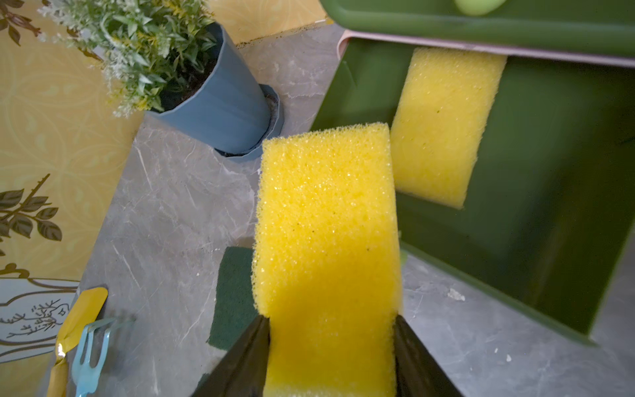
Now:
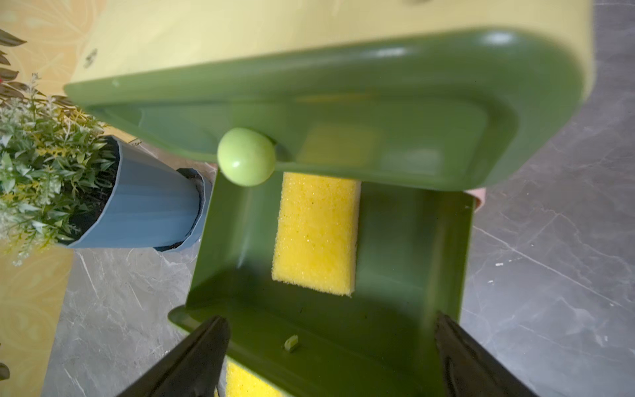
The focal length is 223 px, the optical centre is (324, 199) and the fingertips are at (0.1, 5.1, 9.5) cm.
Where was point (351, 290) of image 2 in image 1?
[465, 205]
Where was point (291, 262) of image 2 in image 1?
[401, 164]
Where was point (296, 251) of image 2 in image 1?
[409, 154]
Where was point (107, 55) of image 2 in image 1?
out of view
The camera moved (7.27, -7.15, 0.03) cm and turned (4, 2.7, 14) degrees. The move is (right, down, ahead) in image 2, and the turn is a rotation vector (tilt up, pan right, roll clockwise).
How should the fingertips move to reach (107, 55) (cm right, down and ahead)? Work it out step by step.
In image 1: out of view, so can't triangulate
Estimated depth ≈ 9.9 cm
Right of the camera ≈ -9.7 cm
Down from the camera ≈ -6.0 cm
Offset = (right, down, depth) − fingertips = (-9.7, -6.0, 9.9) − (0.1, 5.1, 9.5) = (-9.8, -11.1, 0.4) cm
Would the fingertips close on that exact spot? no
